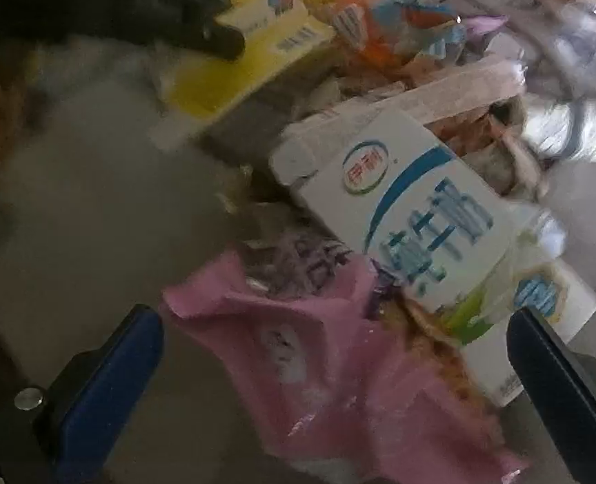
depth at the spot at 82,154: 292mm
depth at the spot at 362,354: 128mm
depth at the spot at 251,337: 135mm
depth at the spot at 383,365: 126mm
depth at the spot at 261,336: 134mm
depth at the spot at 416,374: 126mm
